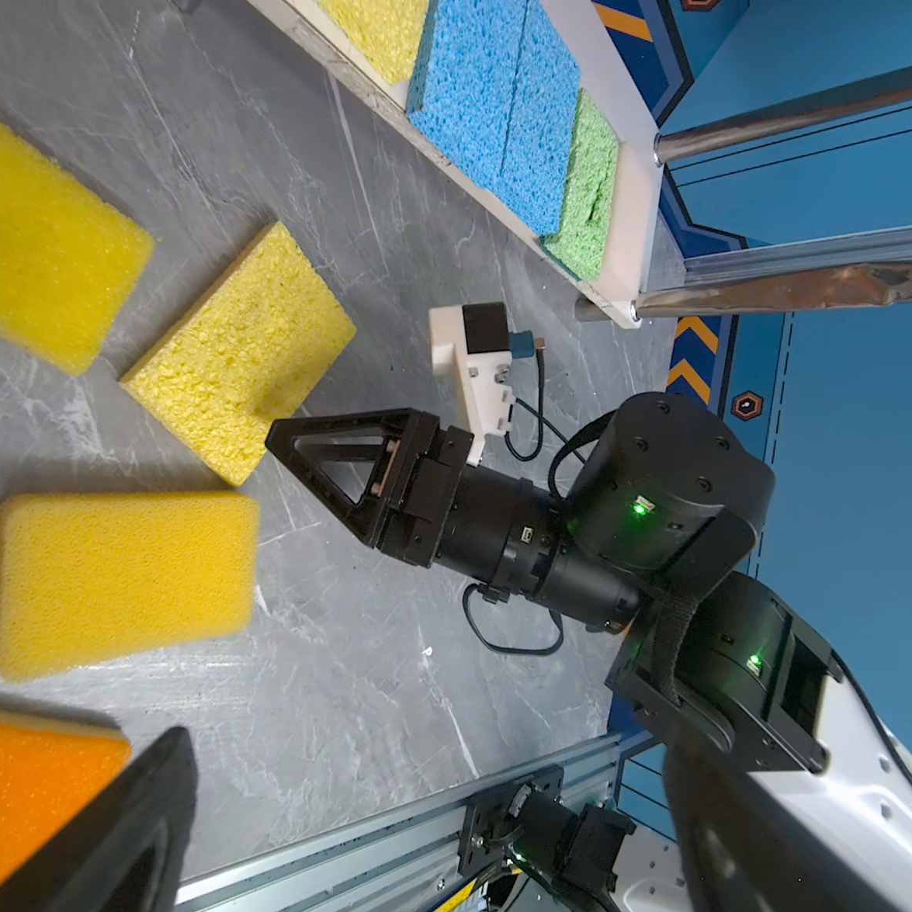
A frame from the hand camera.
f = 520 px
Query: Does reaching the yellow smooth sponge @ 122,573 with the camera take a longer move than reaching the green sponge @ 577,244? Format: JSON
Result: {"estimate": "no"}
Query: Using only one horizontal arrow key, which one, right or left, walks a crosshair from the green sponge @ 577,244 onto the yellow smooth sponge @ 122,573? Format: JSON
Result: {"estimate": "left"}
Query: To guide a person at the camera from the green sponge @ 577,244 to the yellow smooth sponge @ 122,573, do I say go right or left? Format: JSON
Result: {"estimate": "left"}
